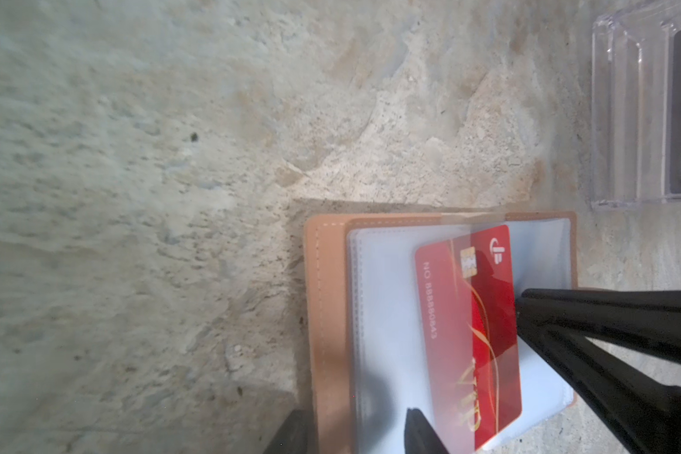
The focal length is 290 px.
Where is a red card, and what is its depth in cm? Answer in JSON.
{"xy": [464, 271], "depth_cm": 11.5}
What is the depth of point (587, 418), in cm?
18.8
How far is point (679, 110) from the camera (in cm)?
16.7
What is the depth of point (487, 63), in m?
0.131
